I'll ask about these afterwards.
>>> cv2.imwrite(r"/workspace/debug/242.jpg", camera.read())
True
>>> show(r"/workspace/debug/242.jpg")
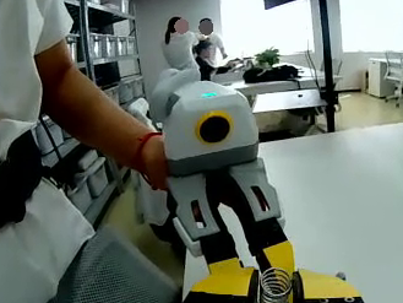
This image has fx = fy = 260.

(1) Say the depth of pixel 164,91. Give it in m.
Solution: 0.206m
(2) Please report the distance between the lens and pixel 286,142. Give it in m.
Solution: 0.844m
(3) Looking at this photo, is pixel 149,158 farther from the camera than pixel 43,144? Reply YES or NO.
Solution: NO
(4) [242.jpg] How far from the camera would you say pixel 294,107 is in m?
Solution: 0.922m
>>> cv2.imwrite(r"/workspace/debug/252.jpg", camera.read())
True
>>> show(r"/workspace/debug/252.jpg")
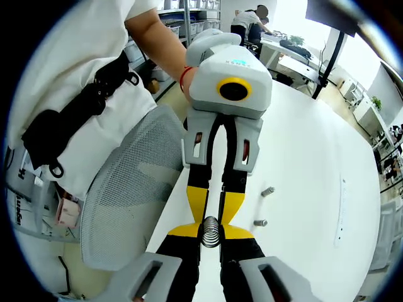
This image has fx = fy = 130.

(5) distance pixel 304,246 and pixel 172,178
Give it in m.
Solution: 0.449m
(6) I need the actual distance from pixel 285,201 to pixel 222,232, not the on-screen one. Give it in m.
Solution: 0.303m
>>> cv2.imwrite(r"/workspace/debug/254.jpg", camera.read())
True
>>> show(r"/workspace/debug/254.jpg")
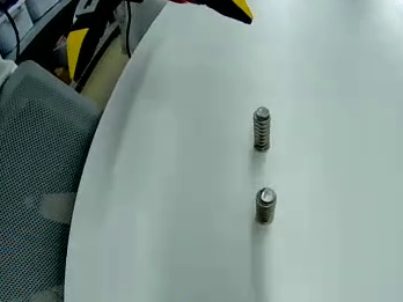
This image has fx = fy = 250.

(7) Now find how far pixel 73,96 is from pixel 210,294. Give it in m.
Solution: 0.313m
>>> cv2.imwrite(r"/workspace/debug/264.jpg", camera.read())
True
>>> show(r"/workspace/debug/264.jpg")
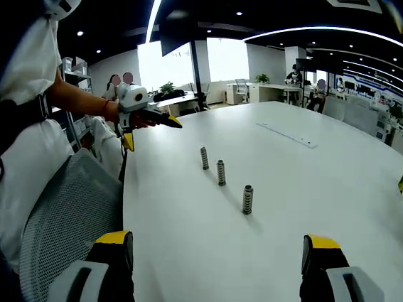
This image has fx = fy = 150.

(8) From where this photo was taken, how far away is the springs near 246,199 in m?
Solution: 0.225m
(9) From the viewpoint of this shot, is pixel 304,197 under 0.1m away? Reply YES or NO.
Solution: NO
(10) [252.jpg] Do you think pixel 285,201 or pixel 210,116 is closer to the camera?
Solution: pixel 210,116
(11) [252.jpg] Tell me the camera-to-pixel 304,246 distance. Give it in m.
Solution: 0.250m
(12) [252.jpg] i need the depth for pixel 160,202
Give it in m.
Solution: 0.356m
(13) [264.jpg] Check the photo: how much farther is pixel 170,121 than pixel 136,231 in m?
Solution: 0.189m
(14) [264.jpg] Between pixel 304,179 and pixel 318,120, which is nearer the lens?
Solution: pixel 304,179
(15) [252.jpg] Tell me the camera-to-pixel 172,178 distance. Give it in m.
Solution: 0.379m
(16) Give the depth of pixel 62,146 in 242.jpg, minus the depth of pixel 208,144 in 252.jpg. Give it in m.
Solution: 1.536m
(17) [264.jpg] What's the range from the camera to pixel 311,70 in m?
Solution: 2.559m
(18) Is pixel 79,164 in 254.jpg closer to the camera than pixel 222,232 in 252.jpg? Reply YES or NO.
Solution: NO
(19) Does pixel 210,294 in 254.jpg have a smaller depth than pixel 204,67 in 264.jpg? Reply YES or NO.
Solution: YES
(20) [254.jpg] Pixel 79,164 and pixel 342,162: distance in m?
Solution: 0.341m
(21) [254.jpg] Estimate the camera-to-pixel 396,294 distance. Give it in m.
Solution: 0.149m
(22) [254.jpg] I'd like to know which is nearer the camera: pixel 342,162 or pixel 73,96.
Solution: pixel 342,162
